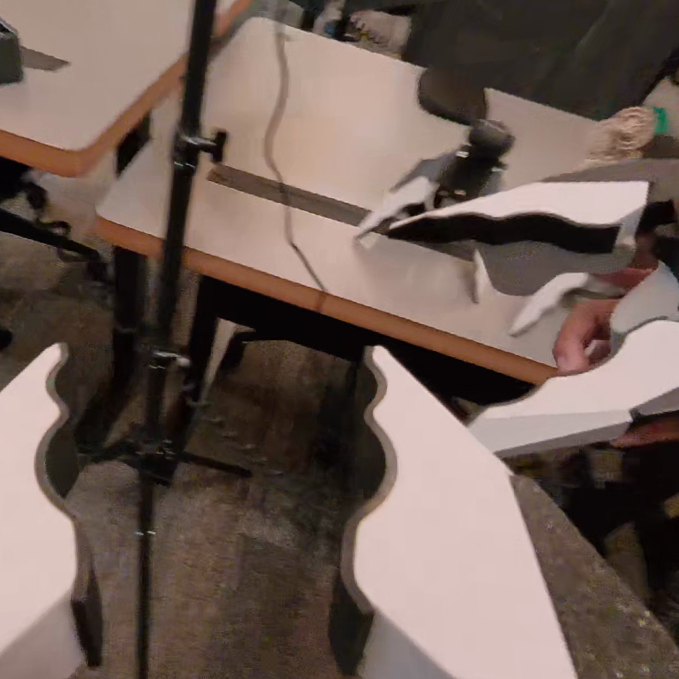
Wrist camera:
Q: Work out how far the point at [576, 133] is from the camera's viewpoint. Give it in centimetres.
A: around 117.8 centimetres
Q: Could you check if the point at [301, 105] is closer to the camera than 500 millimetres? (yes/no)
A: no
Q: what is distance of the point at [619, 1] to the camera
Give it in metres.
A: around 1.219 metres
